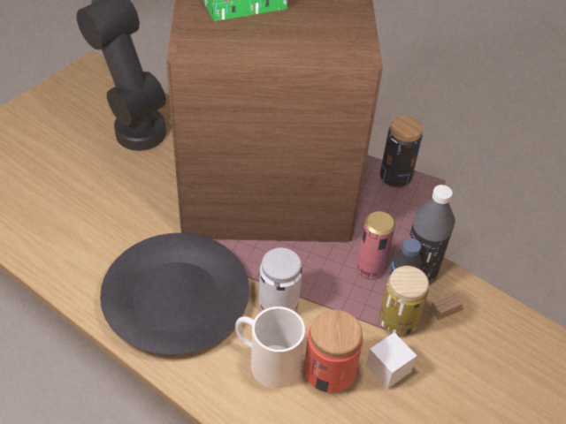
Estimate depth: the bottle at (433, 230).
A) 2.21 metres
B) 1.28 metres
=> B) 1.28 metres
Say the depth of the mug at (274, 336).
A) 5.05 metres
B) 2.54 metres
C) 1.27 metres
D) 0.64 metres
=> C) 1.27 metres
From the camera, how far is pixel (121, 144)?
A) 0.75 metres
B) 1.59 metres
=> B) 1.59 metres
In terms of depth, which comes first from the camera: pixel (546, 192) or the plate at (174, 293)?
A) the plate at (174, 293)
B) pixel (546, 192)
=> A) the plate at (174, 293)
